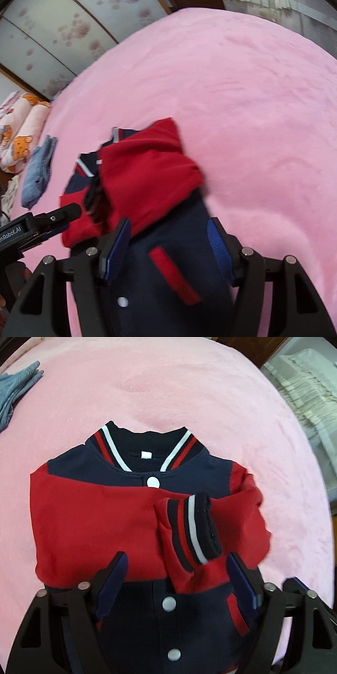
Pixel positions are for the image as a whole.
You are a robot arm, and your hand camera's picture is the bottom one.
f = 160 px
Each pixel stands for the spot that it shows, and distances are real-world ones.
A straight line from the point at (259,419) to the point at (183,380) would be 0.231 metres long.
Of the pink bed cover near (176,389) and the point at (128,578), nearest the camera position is the point at (128,578).
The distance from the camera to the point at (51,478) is 0.157 metres.
